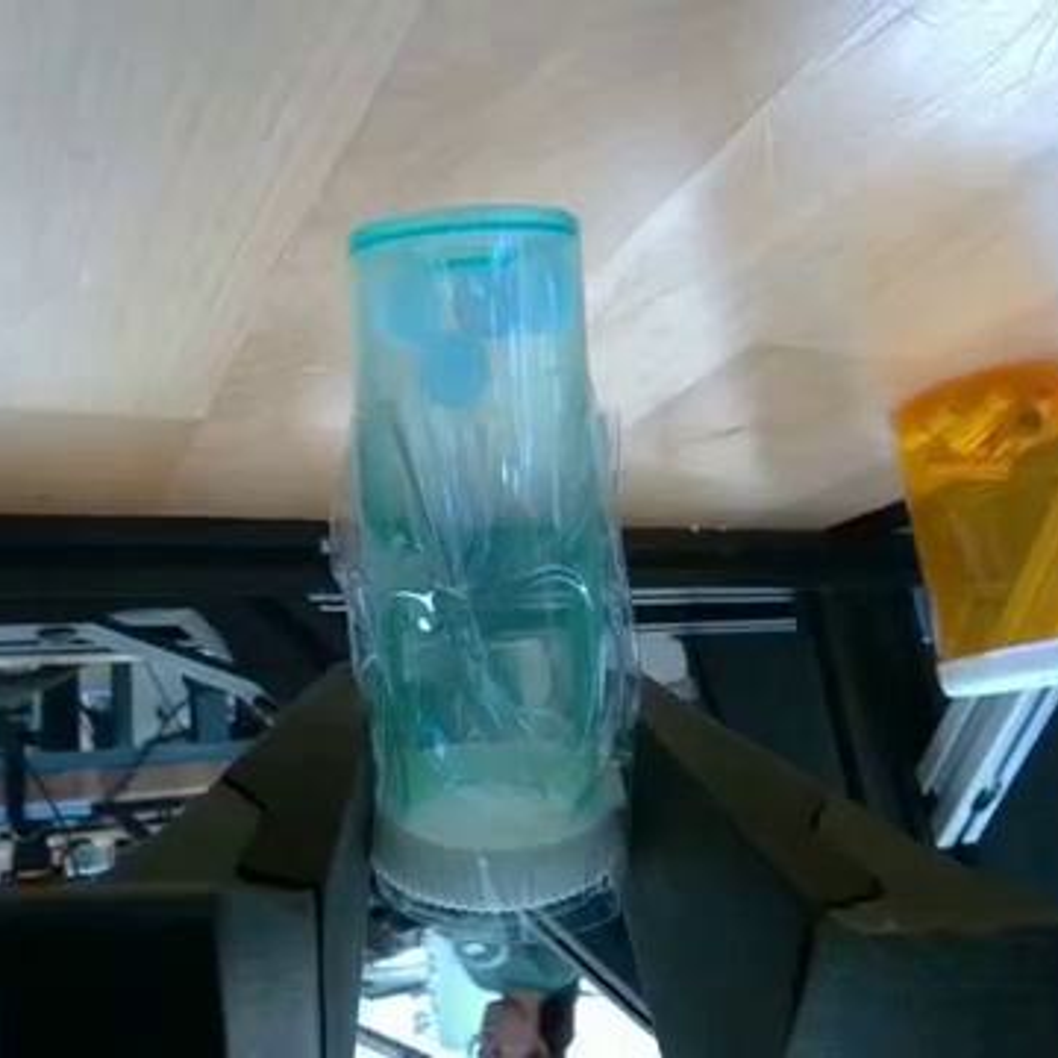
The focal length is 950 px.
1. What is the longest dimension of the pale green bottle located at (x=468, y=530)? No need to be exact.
62 mm
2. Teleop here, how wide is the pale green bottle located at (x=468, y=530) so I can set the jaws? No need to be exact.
26 mm
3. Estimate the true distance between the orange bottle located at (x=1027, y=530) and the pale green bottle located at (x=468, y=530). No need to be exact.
169 mm
